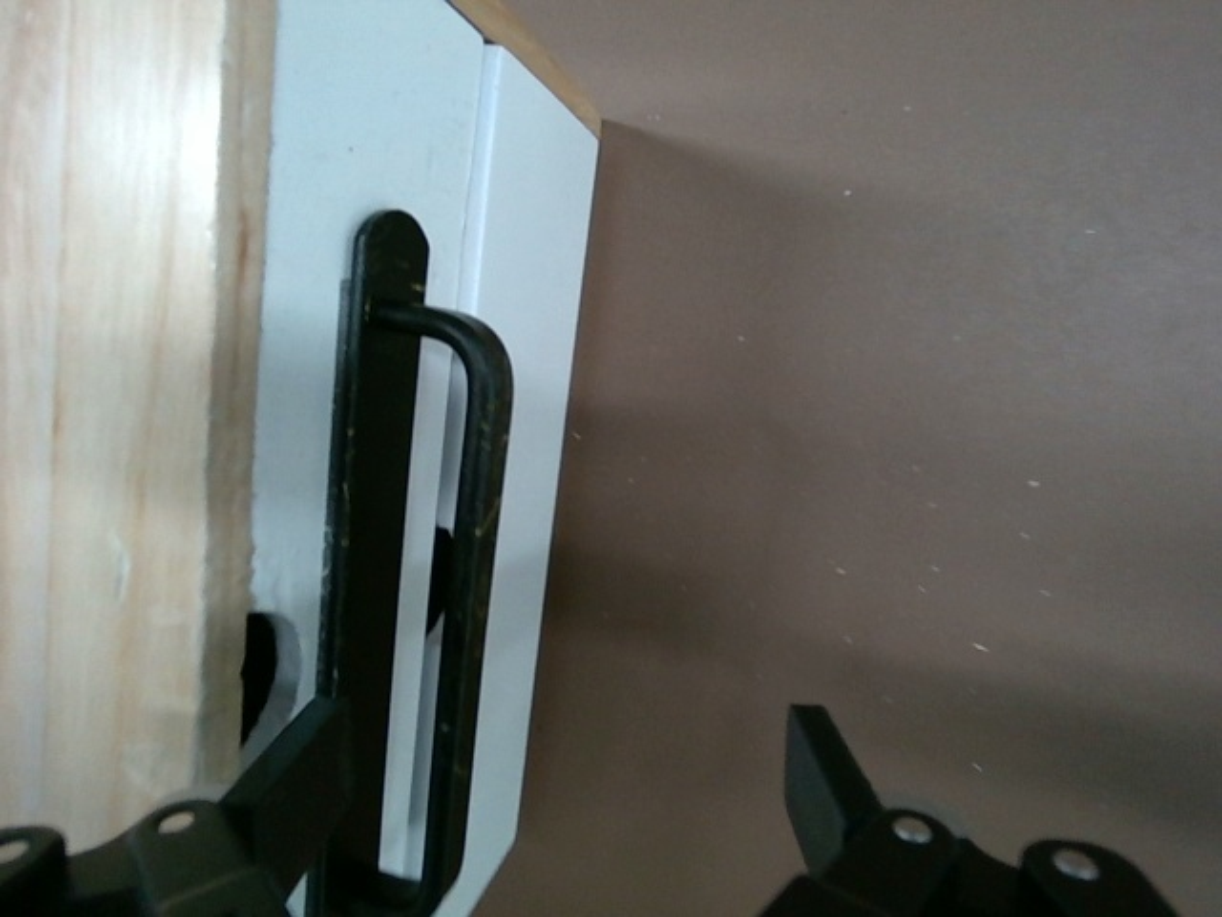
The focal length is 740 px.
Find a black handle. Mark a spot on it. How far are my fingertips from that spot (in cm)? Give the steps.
Where the fingertips would meet: pixel (570, 746), depth ≈ 16.4 cm
Black handle: pixel (388, 314), depth ≈ 16.9 cm
Forward = object depth - fingertip depth = 16.9 - 16.4 = 0.5 cm
Right of the fingertips ≈ -4.2 cm
Down from the fingertips ≈ -9.7 cm
Total distance = sqrt(forward^2 + right^2 + down^2) = sqrt(0.5^2 + (-4.2)^2 + (-9.7)^2) = 10.6 cm
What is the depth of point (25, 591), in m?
0.15
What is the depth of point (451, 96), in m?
0.19
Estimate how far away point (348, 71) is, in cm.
15.2
